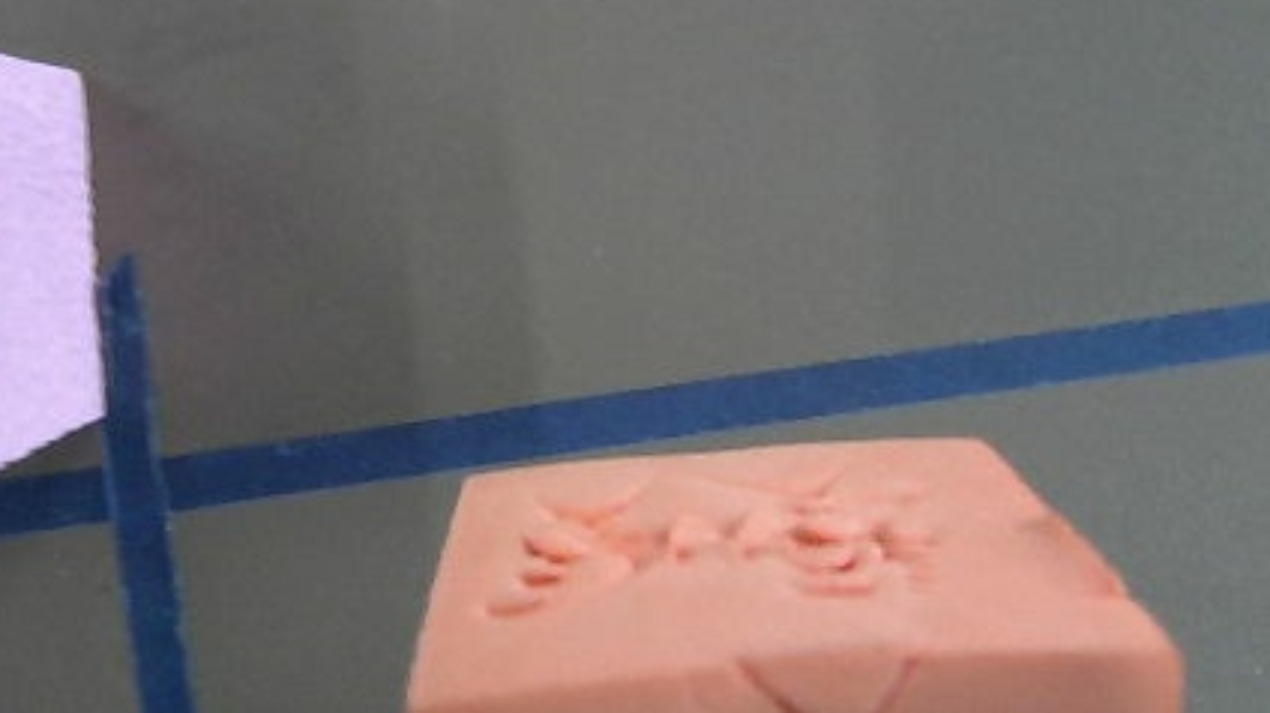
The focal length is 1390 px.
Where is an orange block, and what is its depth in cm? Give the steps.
Location: (846, 654)
Edge pixels: (417, 653), (1175, 653)
Size in the image = 1175 - 417 = 758 px
Real size ~ 6.3 cm
Depth = focal length * real size / size in the image = 1390 * 6.3 / 758 = 11.6 cm
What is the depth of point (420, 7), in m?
0.254
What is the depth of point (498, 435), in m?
0.254
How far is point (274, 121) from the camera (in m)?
0.250
